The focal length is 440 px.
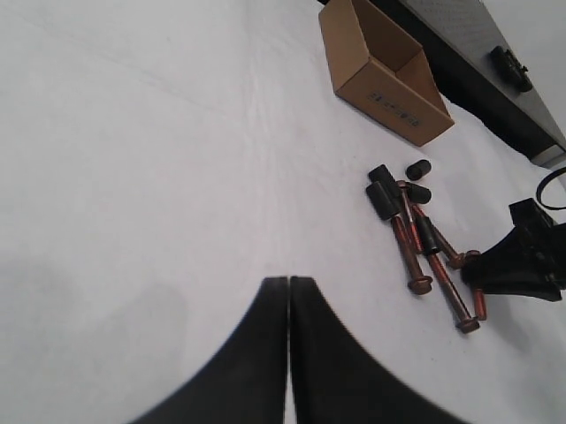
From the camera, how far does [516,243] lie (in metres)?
0.384

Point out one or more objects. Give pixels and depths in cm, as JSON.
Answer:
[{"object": "open box", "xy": [381, 93], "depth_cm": 45.3}]

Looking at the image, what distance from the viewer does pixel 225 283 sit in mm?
241

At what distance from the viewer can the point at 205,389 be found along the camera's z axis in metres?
0.067

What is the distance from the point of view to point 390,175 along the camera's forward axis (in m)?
0.403

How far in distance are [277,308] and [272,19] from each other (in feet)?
1.342

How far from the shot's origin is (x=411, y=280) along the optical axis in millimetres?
355

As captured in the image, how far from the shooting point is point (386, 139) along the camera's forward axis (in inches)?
18.90

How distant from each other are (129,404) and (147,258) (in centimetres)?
6.6

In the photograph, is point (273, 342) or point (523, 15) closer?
point (273, 342)

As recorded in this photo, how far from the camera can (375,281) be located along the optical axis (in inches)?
13.07

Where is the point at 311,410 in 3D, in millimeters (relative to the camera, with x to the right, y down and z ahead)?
(4, 31, 63)

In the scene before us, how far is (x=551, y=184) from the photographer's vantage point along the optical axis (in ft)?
2.817

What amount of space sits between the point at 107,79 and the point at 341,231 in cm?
19.5

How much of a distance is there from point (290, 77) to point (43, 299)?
0.297 m

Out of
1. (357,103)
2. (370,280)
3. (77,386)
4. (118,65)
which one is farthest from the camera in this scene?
(357,103)

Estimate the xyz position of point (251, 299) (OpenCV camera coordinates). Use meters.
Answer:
(-0.018, 0.060, 0.247)

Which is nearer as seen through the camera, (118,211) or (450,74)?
(118,211)
